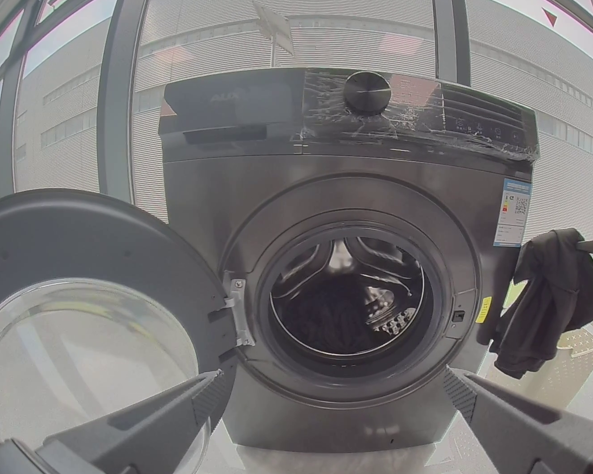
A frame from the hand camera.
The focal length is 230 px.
How far off is pixel (306, 130) from whoever took this picture?
A: 0.08 m B: 0.28 m C: 0.15 m
=> B
Find the depth of pixel (353, 434).
A: 0.06 m B: 0.12 m C: 0.43 m D: 0.22 m
=> C
Pixel (473, 348) and pixel (368, 426): how much farther off is the second one?
A: 0.12 m B: 0.18 m C: 0.07 m D: 0.29 m
=> C
Is it more than 0.74 m from the camera to pixel (256, 199)?
A: Yes B: No
=> B
Pixel (243, 428) is further than pixel (286, 77) by how much?
A: 0.10 m B: 0.18 m C: 0.06 m
=> B
Could you tell me how far apart pixel (473, 348) and pixel (256, 199) really are?
A: 1.41 m B: 2.44 m C: 0.82 m D: 0.48 m
=> D
